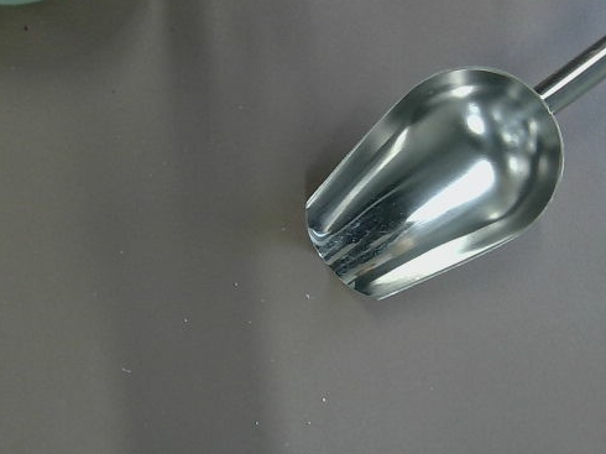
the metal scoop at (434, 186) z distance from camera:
31.2 centimeters
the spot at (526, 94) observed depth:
29.2 centimeters
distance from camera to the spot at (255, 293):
34.7 centimeters
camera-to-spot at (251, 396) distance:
34.8 centimeters
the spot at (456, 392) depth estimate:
34.0 centimeters
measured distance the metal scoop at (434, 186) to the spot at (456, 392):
12.7 centimeters
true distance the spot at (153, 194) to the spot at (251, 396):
13.5 centimeters
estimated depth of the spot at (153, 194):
34.9 centimeters
